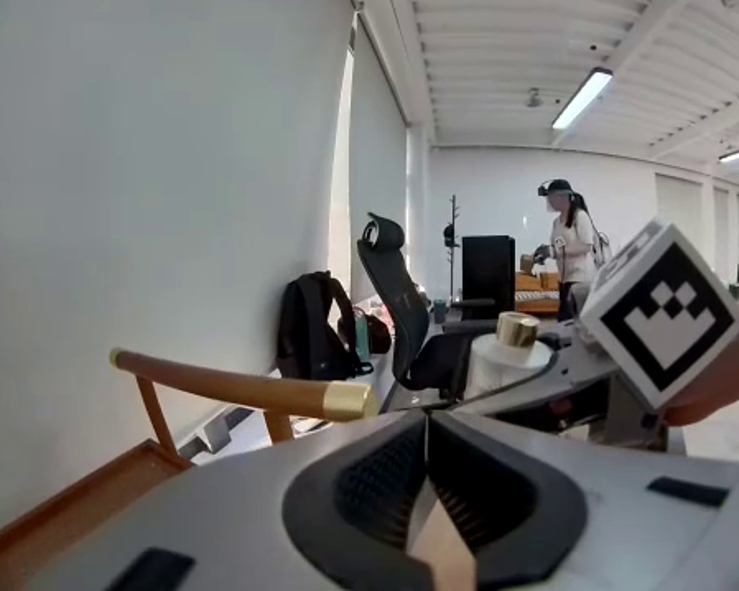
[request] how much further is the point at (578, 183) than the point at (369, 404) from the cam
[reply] 2.82 m.
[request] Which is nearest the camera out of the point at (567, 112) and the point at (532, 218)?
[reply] The point at (567, 112).
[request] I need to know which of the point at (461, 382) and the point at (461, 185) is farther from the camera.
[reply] The point at (461, 185).
